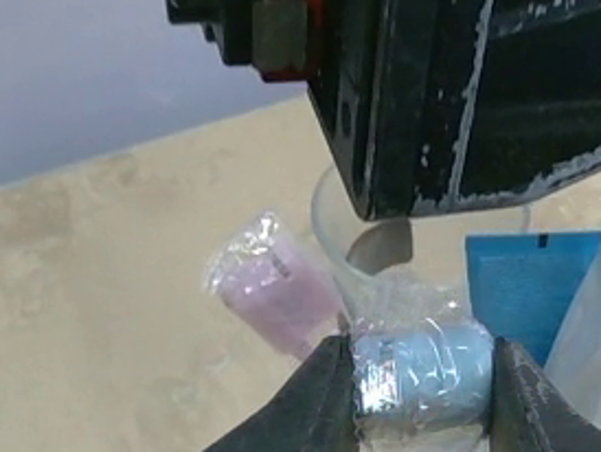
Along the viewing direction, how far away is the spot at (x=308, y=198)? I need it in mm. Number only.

489

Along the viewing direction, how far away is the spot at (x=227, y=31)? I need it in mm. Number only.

104

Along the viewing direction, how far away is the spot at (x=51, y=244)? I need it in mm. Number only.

485

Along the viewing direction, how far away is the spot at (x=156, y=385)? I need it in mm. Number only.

418

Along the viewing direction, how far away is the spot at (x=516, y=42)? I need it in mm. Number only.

98

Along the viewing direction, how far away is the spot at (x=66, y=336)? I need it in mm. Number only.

443

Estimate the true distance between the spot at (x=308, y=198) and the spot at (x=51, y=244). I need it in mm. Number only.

138

